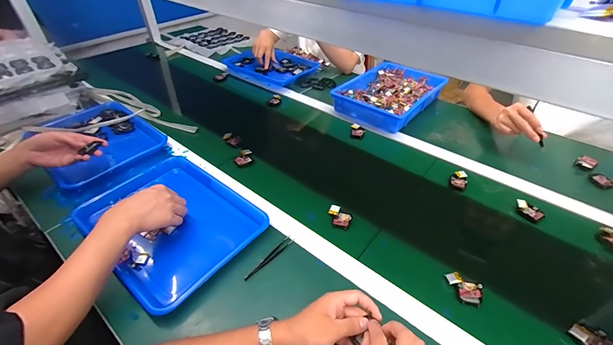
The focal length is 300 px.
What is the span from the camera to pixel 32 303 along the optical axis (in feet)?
1.243

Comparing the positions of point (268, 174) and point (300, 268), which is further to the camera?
point (268, 174)

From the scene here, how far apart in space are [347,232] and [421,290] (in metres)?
0.162

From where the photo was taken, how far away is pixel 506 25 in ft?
0.756

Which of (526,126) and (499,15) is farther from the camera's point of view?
(526,126)

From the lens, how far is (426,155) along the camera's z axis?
770mm

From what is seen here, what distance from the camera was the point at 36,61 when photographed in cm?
83.1

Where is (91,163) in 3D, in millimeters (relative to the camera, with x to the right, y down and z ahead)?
(-504, -22, 701)

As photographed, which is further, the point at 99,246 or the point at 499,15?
the point at 99,246

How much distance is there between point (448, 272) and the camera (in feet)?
1.690

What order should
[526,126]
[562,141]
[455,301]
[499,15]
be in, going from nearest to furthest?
[499,15], [455,301], [526,126], [562,141]

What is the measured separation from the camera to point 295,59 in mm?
1230

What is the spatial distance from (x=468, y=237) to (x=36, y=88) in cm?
141.1

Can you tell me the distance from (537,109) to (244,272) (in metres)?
1.018

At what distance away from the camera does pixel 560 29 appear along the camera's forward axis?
217mm

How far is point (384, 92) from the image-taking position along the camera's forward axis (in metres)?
0.975

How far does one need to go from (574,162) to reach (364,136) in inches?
20.42

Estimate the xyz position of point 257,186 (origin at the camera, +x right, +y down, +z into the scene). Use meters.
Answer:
(-0.117, 0.033, 0.722)

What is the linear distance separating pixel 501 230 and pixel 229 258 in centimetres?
103.5

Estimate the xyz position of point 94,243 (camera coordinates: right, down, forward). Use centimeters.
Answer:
(-30.9, 10.4, 43.4)

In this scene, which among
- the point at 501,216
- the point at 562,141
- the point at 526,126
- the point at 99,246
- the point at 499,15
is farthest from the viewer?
the point at 501,216

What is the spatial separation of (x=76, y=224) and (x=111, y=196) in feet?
0.257

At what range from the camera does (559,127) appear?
910mm
